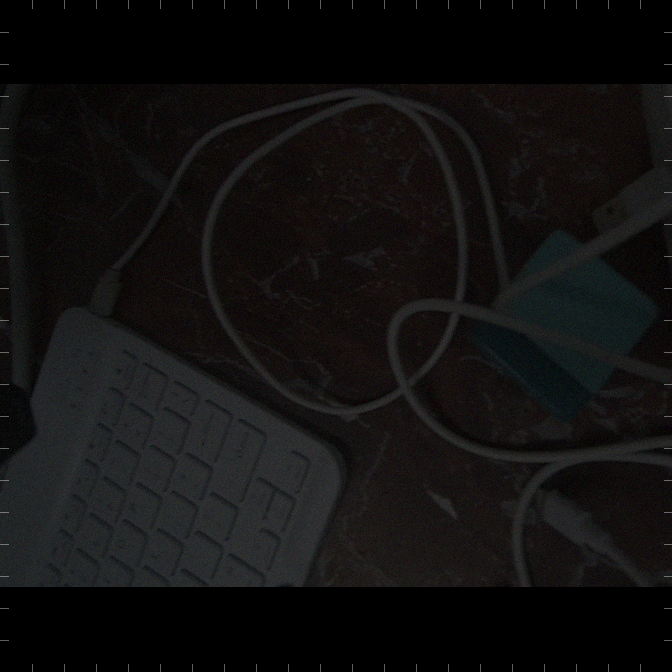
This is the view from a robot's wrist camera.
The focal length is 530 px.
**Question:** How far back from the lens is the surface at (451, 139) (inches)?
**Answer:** 7.8 inches

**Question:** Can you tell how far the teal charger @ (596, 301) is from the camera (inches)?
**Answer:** 6.2 inches

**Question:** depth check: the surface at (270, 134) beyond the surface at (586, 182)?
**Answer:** yes

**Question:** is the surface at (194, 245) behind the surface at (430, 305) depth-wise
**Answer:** yes

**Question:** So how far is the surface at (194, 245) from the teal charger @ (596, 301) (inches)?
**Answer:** 6.5 inches

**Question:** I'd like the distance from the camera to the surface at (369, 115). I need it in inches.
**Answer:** 8.2 inches

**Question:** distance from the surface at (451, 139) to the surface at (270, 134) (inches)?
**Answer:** 3.0 inches

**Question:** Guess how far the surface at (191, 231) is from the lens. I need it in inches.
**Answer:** 9.4 inches

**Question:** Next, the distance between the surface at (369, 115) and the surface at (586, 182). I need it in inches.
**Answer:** 3.4 inches

